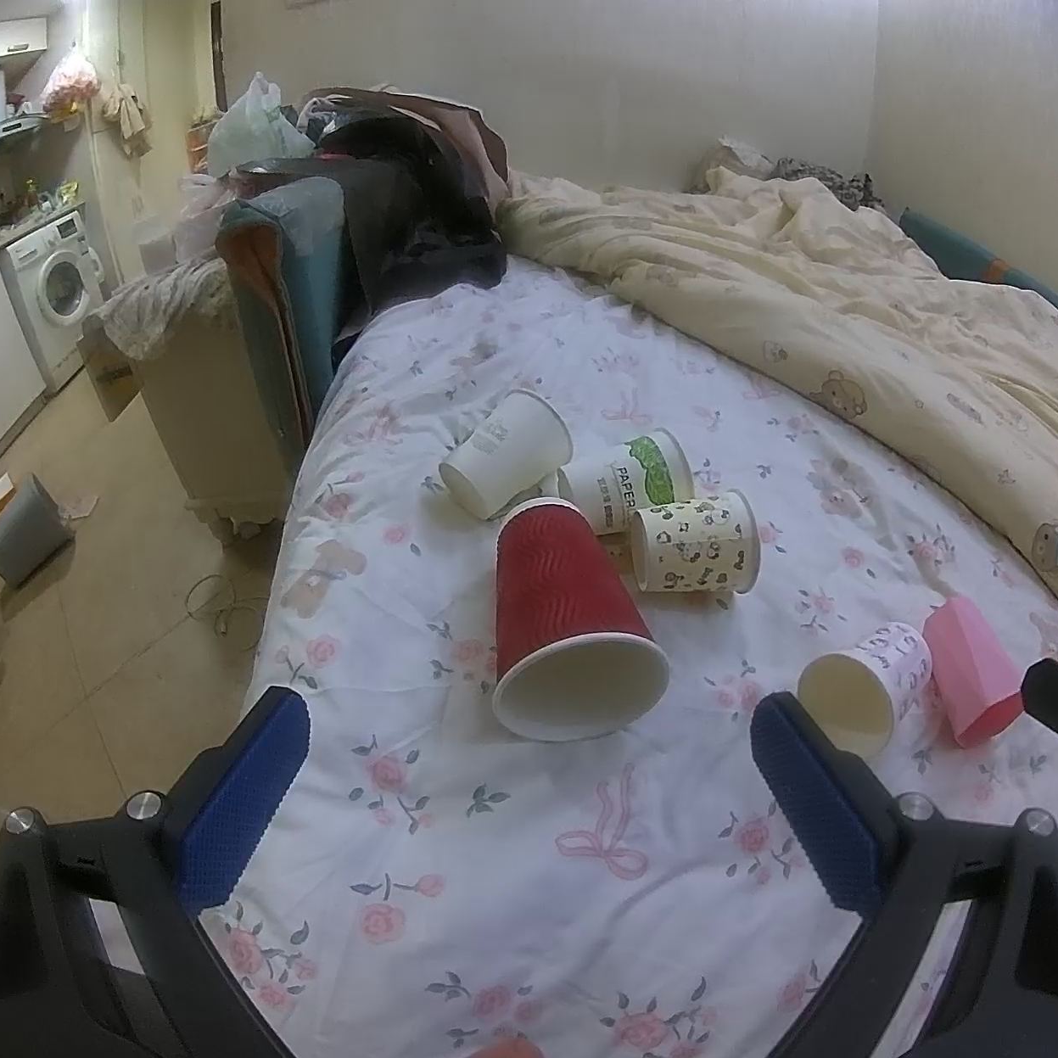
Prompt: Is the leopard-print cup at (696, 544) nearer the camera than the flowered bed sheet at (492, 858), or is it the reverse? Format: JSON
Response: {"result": "flowered bed sheet"}

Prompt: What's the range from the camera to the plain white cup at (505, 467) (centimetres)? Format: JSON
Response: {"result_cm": 35.8}

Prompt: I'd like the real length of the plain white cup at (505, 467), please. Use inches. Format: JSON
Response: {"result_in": 3.8}

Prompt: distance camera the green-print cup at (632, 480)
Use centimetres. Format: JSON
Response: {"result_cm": 34.5}

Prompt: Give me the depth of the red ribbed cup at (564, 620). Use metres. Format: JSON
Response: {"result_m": 0.232}

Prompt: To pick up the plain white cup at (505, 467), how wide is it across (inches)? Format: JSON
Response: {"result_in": 2.4}

